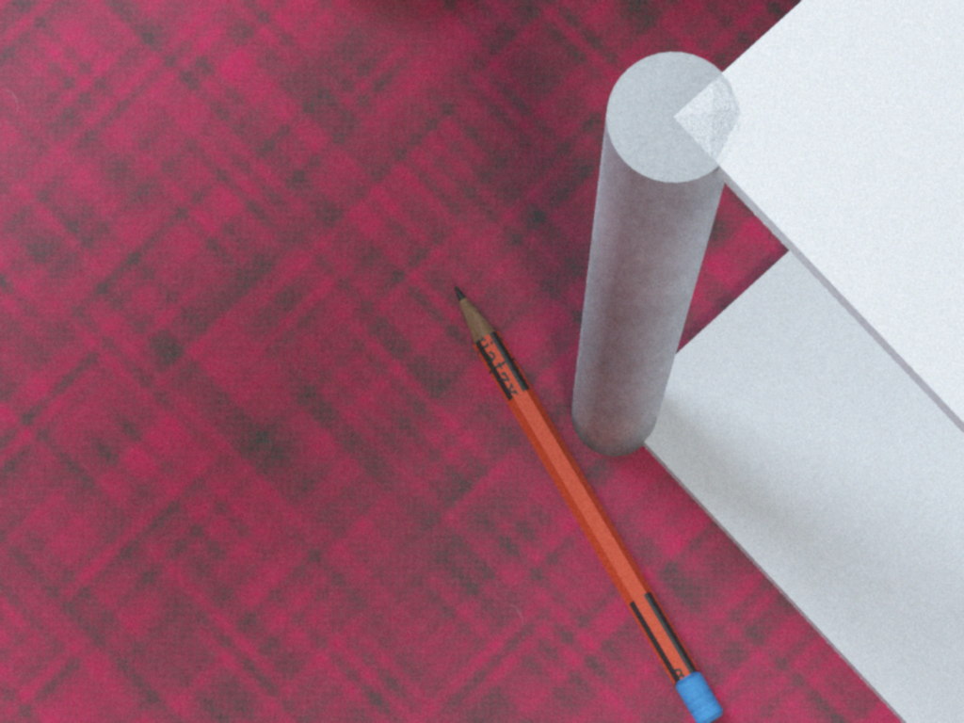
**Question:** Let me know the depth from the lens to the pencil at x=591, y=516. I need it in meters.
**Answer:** 0.878 m

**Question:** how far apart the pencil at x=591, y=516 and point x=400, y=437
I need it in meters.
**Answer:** 0.053 m

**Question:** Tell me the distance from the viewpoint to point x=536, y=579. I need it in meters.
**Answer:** 0.883 m

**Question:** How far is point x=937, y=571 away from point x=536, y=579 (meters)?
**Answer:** 0.100 m

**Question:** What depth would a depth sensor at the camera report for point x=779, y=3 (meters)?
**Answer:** 0.906 m

